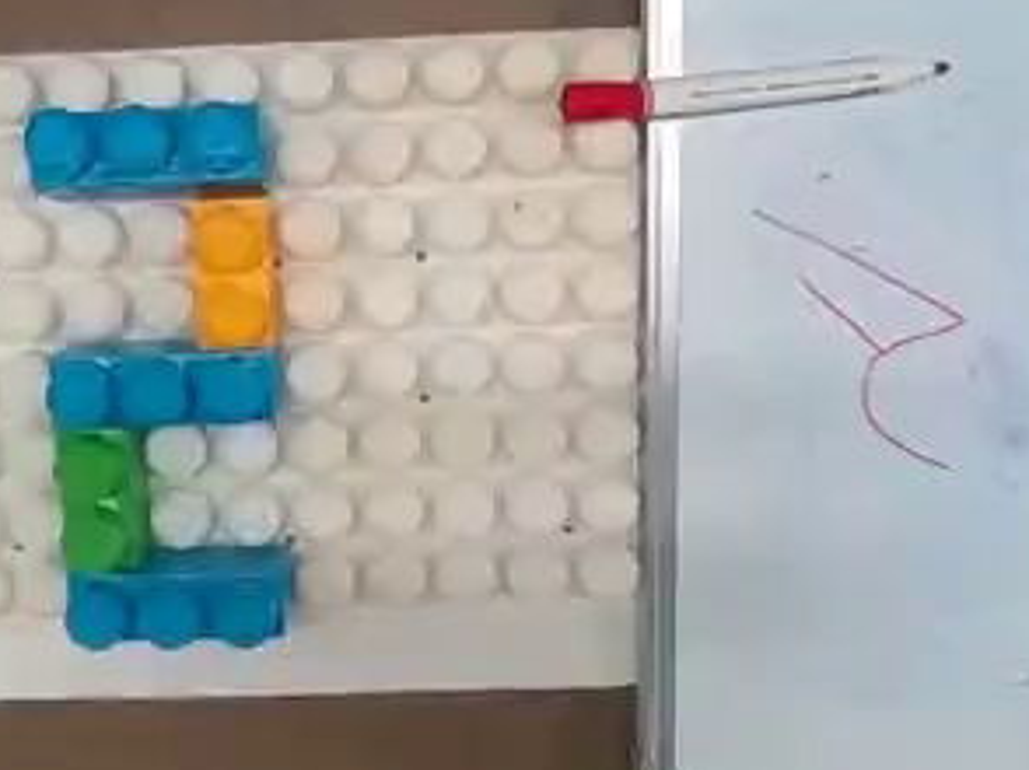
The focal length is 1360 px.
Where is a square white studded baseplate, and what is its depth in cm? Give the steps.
Location: (453, 460)
Endpoints: (197, 52), (212, 695)
Apparent size = √((212 - 197)² + (695 - 52)²) = 643 px
Actual size ≈ 29.6 cm
Depth = focal length · actual size / apparent size = 1360 · 29.6 / 643 = 62.6 cm
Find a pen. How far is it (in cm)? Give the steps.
Location: (824, 78)
Endpoints: (560, 105), (947, 71)
Apparent size = √((947 - 560)² + (105 - 71)²) = 388 px
Actual size ≈ 16.6 cm
Depth = focal length · actual size / apparent size = 1360 · 16.6 / 388 = 58.2 cm
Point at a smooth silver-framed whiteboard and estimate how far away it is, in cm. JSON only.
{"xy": [981, 320], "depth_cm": 58.8}
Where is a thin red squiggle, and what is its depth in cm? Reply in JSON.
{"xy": [771, 218], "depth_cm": 58.2}
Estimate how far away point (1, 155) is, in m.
0.578
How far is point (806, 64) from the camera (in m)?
0.569
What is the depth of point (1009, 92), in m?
0.570
